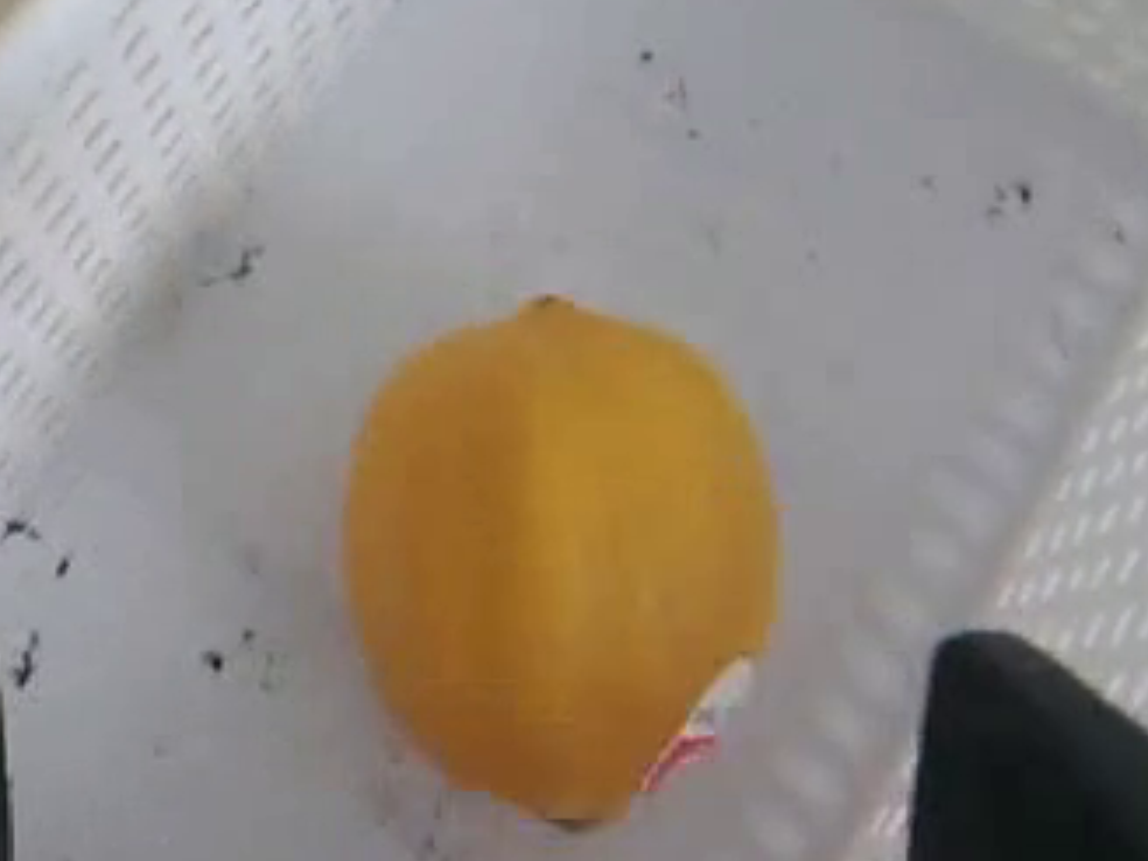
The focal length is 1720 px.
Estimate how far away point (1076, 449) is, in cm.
25.8
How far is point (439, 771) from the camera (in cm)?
24.6
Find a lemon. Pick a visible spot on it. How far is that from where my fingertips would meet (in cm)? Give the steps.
Where the fingertips would meet: at (477, 759), depth ≈ 12.0 cm
Lemon: at (558, 498), depth ≈ 21.4 cm
Ahead = object depth - fingertip depth = 21.4 - 12.0 = 9.4 cm
Right of the fingertips ≈ 1.1 cm
Down from the fingertips ≈ -0.6 cm
Straight-line distance = sqrt(ahead^2 + right^2 + down^2) = sqrt(9.4^2 + 1.1^2 + (-0.6)^2) = 9.5 cm
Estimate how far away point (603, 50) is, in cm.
27.7
